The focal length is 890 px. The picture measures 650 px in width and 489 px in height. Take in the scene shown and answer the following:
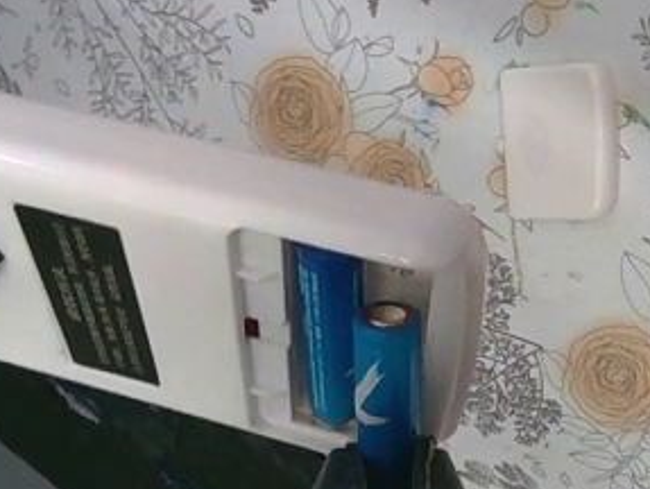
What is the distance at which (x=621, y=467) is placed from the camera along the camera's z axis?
0.994 feet

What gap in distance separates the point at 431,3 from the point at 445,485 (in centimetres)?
20.9

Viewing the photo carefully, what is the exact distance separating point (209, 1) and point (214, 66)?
22 millimetres

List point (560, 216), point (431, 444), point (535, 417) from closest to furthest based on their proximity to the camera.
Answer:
point (431, 444), point (560, 216), point (535, 417)

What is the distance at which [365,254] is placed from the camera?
12.0 cm

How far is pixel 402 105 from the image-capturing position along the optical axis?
0.309 m

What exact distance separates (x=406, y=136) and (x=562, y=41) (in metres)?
0.061

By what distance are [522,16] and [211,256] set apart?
0.188 meters

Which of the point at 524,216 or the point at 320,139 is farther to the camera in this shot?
the point at 320,139

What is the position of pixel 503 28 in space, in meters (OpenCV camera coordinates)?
(0.057, -0.068, 0.287)

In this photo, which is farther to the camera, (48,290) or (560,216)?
(560,216)

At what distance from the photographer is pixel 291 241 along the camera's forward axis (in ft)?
0.405

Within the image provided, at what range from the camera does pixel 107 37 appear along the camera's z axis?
1.174 feet

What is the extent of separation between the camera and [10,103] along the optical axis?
137 mm

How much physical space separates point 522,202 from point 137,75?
0.158 metres

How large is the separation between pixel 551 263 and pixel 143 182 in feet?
0.655

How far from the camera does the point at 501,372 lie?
1.036ft

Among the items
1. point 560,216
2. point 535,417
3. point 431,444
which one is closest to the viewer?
point 431,444

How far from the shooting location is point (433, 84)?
302mm

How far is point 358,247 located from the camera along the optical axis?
120mm

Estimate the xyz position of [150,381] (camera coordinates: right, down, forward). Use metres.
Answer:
(-0.030, 0.024, 0.153)

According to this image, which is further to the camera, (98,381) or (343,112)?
(343,112)

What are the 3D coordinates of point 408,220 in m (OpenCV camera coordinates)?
(0.011, -0.003, 0.119)
